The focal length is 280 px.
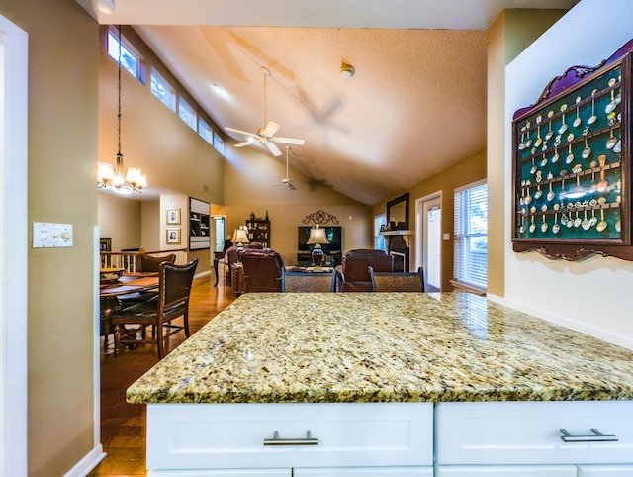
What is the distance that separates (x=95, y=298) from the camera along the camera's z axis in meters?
1.47

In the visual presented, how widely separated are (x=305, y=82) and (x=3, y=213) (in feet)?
10.9

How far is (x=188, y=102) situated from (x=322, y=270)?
570 centimetres

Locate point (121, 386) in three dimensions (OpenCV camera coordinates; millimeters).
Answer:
(-1568, 1187, 2213)

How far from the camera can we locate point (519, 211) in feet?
4.17

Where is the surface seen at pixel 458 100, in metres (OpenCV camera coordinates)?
(1.32, -1.28, 2.55)

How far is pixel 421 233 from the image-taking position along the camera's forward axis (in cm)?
500

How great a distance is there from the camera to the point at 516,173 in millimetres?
1288

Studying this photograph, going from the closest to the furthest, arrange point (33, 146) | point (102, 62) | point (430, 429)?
point (430, 429)
point (33, 146)
point (102, 62)

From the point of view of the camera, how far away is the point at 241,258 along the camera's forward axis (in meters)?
4.18

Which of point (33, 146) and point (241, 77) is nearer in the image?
point (33, 146)

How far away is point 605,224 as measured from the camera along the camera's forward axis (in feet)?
2.95

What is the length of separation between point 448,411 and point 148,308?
2.88 meters

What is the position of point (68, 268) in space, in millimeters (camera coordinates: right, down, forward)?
(-1166, 142, 1297)

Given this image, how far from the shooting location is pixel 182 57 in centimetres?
500

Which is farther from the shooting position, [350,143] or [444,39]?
[350,143]

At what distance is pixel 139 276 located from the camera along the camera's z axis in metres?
3.15

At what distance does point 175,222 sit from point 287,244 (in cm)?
384

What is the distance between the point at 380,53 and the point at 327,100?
1.27 meters

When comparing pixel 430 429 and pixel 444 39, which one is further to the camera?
pixel 444 39

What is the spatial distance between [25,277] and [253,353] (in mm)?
1030

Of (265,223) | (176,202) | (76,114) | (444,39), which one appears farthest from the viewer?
(265,223)

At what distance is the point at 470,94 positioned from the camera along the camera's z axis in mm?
2443
